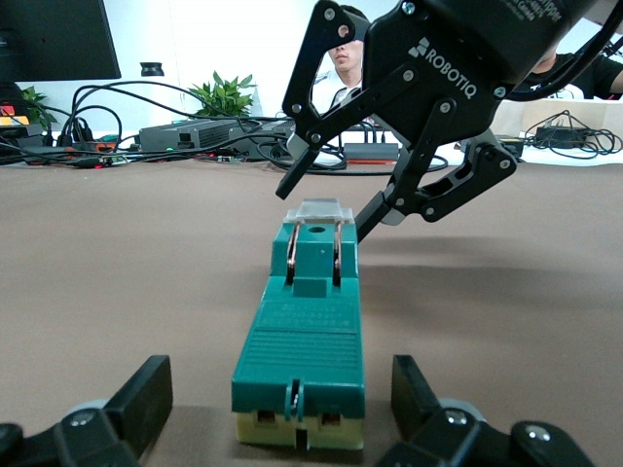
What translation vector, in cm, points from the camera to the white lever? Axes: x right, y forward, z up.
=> (0.3, 21.8, 1.6)
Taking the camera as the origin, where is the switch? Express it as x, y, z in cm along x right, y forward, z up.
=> (-0.4, 14.0, -3.8)
